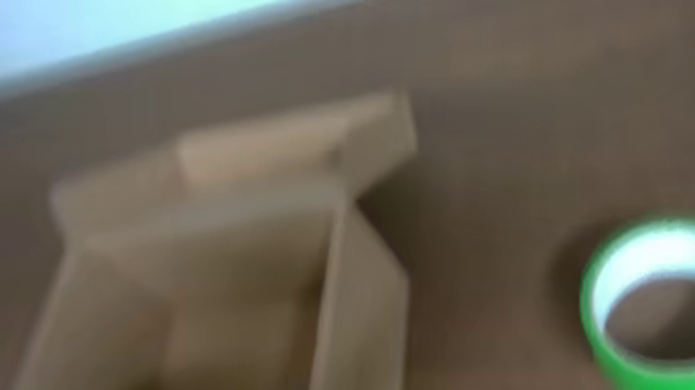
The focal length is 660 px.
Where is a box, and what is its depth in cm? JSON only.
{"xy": [212, 368], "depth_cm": 45.4}
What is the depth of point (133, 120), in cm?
63.2
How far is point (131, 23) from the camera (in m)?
0.656
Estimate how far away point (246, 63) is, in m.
0.620
